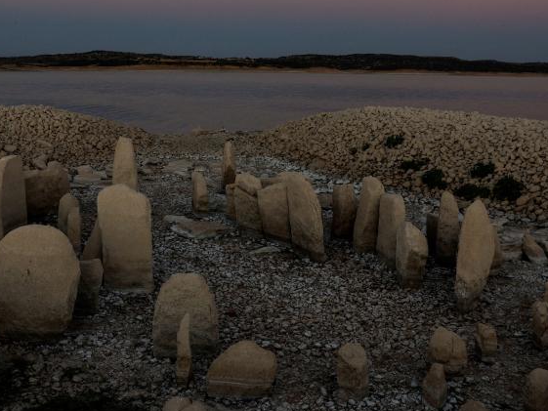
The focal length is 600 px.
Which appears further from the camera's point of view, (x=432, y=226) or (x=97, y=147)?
(x=97, y=147)

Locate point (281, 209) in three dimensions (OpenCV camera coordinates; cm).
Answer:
(11, 5, 954)

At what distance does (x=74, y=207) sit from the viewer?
348 inches

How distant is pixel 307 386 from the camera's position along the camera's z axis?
576 cm

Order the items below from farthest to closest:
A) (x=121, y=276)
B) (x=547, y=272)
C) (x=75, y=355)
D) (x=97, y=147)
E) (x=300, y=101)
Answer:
(x=300, y=101) > (x=97, y=147) > (x=547, y=272) > (x=121, y=276) > (x=75, y=355)

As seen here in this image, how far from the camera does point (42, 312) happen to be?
6065 millimetres

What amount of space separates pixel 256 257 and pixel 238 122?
16430 mm

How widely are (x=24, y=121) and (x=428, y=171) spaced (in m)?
12.3

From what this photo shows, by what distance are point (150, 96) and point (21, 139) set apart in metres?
22.1

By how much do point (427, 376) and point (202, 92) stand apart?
39099 millimetres

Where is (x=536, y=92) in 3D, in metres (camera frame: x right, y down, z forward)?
(18.16, -7.97, 43.41)

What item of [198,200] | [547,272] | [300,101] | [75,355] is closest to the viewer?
[75,355]

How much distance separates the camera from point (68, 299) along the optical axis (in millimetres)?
6138

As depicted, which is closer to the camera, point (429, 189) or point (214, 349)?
point (214, 349)

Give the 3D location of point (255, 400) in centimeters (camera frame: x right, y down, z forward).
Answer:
(-18, 172, 547)

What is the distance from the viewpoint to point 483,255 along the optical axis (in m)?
7.82

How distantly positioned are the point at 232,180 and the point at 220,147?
6620 mm

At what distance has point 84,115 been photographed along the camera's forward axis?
20.7 m

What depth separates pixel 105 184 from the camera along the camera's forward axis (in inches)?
533

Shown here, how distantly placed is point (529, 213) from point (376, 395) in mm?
7770

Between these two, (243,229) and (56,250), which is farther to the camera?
(243,229)

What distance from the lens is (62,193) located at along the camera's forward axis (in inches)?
412

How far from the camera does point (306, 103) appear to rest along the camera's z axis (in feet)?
110
